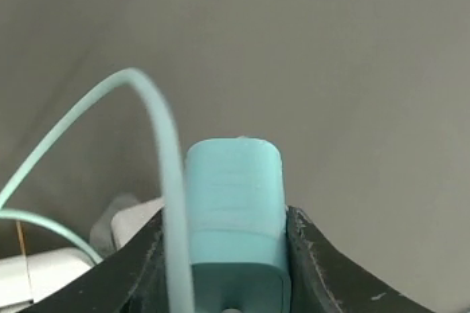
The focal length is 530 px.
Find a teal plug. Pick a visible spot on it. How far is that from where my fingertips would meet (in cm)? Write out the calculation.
Where the fingertips would meet: at (231, 220), depth ≈ 14.9 cm
Teal plug: at (235, 179), depth ≈ 13.4 cm
Forward = object depth - fingertip depth = 13.4 - 14.9 = -1.5 cm
Right of the fingertips ≈ 0.1 cm
Down from the fingertips ≈ -1.2 cm
Total distance = sqrt(forward^2 + right^2 + down^2) = sqrt((-1.5)^2 + 0.1^2 + (-1.2)^2) = 1.9 cm
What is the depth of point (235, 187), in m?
0.133
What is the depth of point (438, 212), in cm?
28.2
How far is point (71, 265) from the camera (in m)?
0.195
